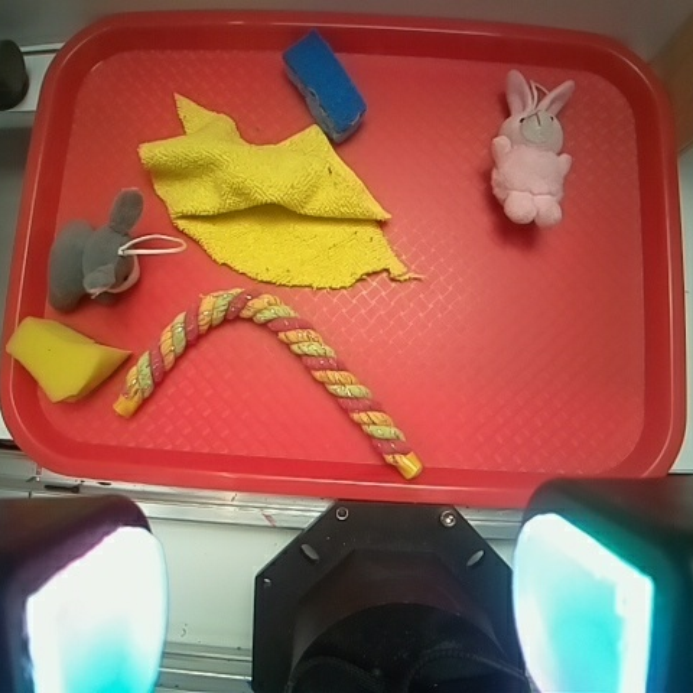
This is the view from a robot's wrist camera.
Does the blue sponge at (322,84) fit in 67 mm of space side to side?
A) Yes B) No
A)
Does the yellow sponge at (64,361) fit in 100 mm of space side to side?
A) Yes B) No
A)
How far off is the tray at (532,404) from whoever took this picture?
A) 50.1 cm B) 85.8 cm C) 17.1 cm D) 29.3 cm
D)
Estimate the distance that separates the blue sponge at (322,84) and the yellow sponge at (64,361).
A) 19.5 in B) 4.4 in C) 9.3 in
C)
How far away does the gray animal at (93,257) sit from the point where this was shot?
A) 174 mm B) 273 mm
B)
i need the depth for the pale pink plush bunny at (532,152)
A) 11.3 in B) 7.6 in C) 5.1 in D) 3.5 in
A)
